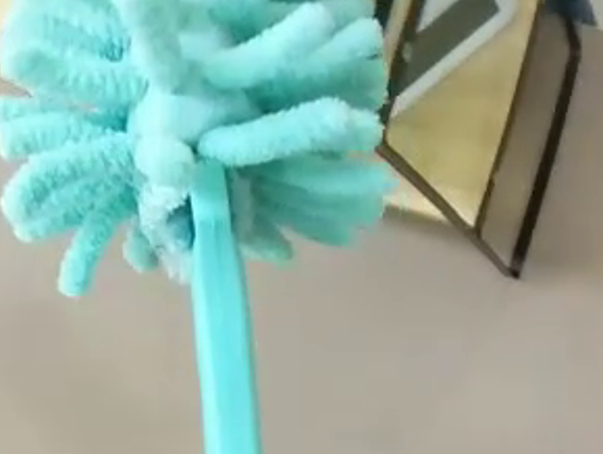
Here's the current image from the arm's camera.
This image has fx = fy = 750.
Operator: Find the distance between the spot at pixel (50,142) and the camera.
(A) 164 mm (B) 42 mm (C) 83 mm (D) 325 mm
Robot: (A)
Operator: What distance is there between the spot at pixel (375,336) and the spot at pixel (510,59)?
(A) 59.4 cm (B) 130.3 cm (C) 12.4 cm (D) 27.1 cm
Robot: (D)
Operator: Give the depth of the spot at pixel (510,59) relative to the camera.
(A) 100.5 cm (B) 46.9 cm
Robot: (B)
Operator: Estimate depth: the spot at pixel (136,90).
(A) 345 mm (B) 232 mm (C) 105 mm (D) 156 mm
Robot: (D)
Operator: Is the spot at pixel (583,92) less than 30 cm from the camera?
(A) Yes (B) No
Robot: (B)
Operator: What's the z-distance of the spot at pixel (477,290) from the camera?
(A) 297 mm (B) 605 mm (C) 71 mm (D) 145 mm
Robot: (B)
